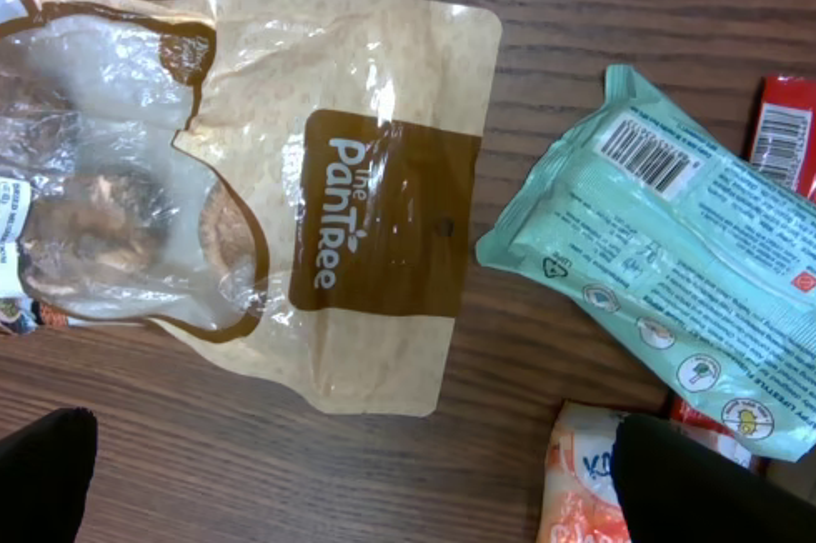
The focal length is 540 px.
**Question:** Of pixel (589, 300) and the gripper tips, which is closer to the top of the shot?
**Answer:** Pixel (589, 300)

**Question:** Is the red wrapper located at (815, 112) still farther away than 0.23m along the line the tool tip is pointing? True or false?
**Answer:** False

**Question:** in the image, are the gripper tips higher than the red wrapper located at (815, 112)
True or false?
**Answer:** False

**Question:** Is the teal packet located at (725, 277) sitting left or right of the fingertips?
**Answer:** right

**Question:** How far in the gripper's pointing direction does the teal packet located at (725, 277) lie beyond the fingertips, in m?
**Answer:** 0.076

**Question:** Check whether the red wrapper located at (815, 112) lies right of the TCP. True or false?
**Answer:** True

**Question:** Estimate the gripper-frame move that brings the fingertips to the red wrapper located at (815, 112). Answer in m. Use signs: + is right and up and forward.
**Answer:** (0.152, 0.036, 0.109)

